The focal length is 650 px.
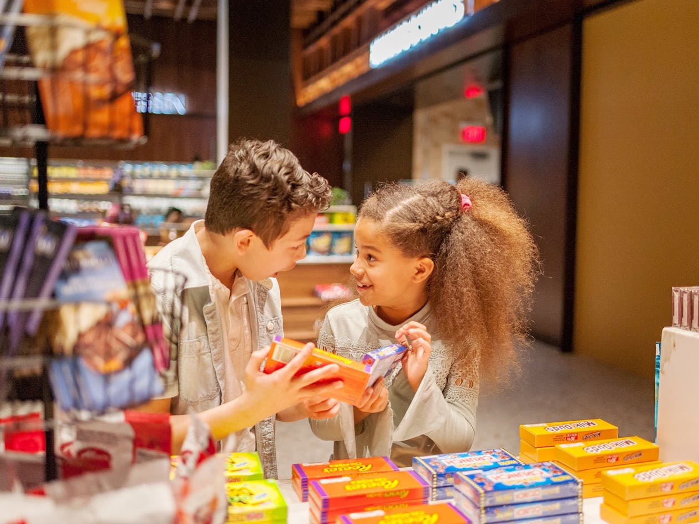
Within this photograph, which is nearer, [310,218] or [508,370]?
[310,218]

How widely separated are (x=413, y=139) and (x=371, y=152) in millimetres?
932

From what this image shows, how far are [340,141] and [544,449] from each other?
1334 centimetres

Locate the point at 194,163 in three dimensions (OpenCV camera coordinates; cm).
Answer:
(-219, -140, 924)

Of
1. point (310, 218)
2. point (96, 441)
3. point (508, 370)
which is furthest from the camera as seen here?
point (508, 370)

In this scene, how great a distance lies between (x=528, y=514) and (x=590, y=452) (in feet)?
1.11

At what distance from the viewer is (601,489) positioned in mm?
1413

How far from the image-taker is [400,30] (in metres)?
8.01

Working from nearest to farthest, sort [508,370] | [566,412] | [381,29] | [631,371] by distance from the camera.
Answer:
[508,370]
[566,412]
[631,371]
[381,29]

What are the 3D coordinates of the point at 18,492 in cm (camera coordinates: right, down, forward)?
(-47, 33, 93)

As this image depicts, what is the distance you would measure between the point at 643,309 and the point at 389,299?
4.44 meters

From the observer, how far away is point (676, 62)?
5185 mm

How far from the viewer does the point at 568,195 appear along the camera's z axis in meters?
6.38

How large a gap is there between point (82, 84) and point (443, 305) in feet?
4.09

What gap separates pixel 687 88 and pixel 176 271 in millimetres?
4832

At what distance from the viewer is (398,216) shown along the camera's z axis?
6.11 ft

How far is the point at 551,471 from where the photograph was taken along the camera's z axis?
1.26 metres

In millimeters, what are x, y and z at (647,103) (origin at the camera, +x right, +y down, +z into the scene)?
(2528, -1349, 5483)

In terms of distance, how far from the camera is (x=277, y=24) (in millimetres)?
6969

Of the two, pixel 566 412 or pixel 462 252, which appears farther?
pixel 566 412

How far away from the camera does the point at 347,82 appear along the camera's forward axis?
1056cm

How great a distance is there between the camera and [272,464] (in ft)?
6.10

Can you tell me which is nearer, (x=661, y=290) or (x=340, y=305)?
(x=340, y=305)
